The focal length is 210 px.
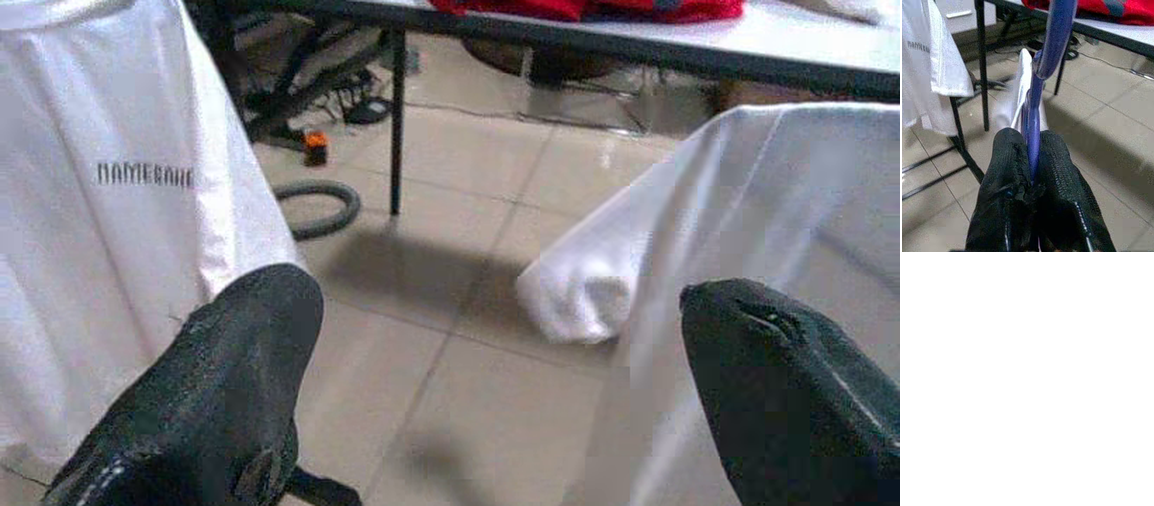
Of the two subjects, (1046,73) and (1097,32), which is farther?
(1097,32)

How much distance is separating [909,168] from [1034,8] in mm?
855

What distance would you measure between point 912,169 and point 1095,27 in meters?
0.930

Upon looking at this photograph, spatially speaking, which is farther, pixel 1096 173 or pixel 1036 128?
pixel 1096 173

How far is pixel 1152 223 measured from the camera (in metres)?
0.852

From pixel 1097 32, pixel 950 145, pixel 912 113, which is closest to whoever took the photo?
pixel 1097 32

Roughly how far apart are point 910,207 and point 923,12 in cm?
71.2

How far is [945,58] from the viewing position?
561 millimetres

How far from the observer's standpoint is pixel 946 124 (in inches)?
29.54

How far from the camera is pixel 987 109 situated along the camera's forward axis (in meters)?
1.036

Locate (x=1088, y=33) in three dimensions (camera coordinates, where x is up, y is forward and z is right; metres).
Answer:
(0.190, 0.448, 0.124)

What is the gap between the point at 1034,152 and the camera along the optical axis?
0.074 m

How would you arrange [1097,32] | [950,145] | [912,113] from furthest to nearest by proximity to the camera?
[950,145] > [912,113] > [1097,32]

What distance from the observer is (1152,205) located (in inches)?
35.57

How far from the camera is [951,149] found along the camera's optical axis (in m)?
1.030

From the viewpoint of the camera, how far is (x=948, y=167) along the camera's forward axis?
0.960m

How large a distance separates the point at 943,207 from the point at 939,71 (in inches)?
21.54

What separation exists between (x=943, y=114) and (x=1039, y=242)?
713 millimetres

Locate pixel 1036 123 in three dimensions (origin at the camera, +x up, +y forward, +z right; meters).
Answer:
(0.001, 0.078, 0.003)

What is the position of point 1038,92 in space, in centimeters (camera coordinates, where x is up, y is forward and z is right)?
(1.2, 7.5, 0.4)

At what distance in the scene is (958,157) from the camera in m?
1.003

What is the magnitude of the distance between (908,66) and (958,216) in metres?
0.569

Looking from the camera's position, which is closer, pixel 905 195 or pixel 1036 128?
pixel 1036 128
